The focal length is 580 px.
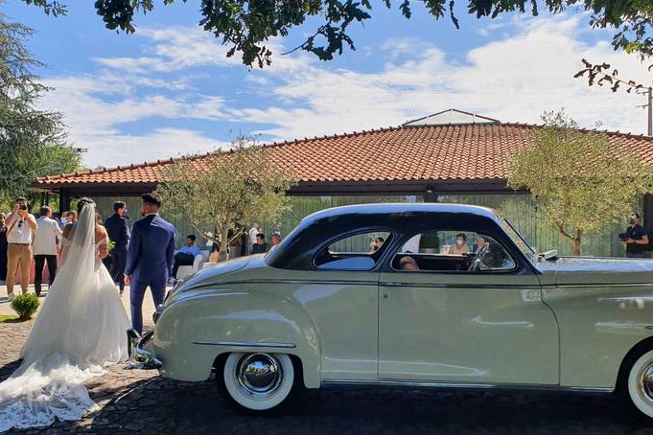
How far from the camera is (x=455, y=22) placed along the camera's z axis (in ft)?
20.6

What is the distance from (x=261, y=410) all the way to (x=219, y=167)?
7757 millimetres

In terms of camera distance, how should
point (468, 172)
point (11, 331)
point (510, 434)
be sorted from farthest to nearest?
point (468, 172), point (11, 331), point (510, 434)

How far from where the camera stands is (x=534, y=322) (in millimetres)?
4771

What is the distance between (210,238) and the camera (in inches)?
480

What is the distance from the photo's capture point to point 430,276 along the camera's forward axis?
4.92 m

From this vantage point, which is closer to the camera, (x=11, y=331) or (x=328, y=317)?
(x=328, y=317)

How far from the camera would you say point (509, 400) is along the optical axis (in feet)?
18.6

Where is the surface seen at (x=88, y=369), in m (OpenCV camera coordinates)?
(-2.57, 1.64, 6.33)

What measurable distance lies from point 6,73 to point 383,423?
37.7 meters

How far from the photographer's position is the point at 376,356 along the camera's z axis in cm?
489

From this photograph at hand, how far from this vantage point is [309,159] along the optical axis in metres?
20.0

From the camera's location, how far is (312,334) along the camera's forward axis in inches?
193

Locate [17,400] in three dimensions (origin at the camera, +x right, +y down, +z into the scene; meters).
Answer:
(-2.69, 1.60, 5.12)

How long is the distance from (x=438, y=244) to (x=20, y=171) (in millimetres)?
35300

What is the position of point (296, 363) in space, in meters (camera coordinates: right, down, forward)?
(-0.26, 1.27, 5.13)

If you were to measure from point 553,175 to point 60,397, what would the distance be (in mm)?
10059

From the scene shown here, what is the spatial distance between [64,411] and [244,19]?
14.1ft

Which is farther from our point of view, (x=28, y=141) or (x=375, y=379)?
(x=28, y=141)

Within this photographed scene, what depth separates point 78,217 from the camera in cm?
682

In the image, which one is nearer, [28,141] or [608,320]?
[608,320]

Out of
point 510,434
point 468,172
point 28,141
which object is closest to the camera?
point 510,434

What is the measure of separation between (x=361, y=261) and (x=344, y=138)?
18502 mm
